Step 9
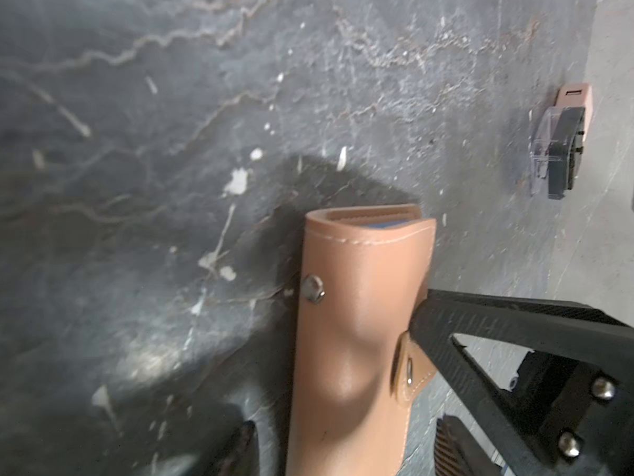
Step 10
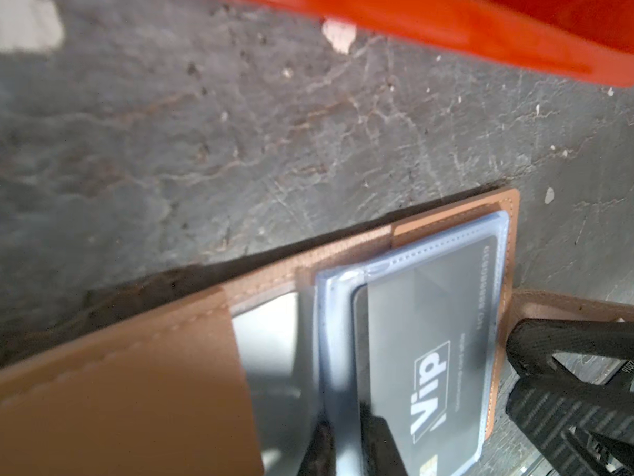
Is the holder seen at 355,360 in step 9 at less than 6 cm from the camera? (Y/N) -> N
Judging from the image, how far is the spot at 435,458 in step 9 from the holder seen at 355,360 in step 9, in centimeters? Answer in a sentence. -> The estimated distance from the holder seen at 355,360 in step 9 to the spot at 435,458 in step 9 is 3.0 cm.
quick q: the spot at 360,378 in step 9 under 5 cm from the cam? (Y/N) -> N
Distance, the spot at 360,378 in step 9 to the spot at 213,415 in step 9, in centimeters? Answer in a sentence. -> From the spot at 360,378 in step 9 to the spot at 213,415 in step 9 it is 3.7 cm.
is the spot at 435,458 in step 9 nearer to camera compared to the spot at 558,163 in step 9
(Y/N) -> Y
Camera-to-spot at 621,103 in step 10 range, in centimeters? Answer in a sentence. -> The distance between the lens and the spot at 621,103 in step 10 is 15.3 cm.
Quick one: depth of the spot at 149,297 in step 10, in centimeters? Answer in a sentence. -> The camera sees the spot at 149,297 in step 10 at a depth of 6.6 cm.
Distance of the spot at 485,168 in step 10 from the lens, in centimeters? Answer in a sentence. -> Relative to the camera, the spot at 485,168 in step 10 sits at a depth of 10.9 cm.
